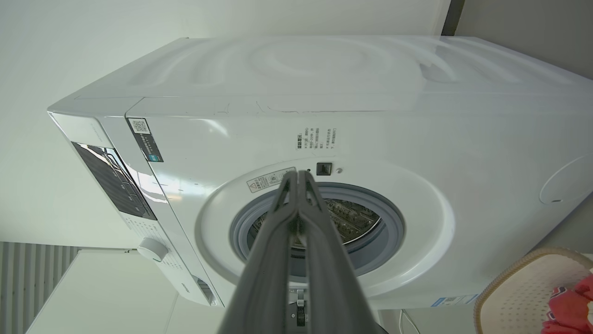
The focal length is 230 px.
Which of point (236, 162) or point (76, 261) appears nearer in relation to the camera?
point (236, 162)

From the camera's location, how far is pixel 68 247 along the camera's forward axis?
127.9 cm

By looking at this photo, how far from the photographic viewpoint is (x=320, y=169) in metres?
0.342

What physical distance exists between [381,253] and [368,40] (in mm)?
544

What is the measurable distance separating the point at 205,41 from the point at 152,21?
219 millimetres

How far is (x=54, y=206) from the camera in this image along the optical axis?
1.077 metres

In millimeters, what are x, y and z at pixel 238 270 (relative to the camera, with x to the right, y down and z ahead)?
(-133, 249, 535)

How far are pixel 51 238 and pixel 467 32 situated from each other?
213.5 cm

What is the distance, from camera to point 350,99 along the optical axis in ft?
0.956

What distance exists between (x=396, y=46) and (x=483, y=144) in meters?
0.374

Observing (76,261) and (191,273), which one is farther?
(76,261)

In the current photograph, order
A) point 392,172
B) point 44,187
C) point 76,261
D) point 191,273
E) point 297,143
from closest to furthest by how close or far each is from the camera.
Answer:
point 297,143
point 392,172
point 191,273
point 44,187
point 76,261

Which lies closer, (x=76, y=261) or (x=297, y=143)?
(x=297, y=143)

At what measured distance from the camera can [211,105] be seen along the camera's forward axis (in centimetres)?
28.2

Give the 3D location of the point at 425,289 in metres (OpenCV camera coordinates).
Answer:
(0.322, 0.312, 0.561)

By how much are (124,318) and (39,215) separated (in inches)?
27.52

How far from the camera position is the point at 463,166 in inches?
12.43

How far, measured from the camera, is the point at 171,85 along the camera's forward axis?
0.332 m

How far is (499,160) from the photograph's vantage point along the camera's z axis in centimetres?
31.0

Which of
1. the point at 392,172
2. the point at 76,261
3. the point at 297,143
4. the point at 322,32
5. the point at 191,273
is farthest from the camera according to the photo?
the point at 76,261

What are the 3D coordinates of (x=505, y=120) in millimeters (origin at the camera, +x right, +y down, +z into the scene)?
(256, -53, 272)

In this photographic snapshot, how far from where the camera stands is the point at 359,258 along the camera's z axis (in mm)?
558

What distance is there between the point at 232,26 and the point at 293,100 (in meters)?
0.565
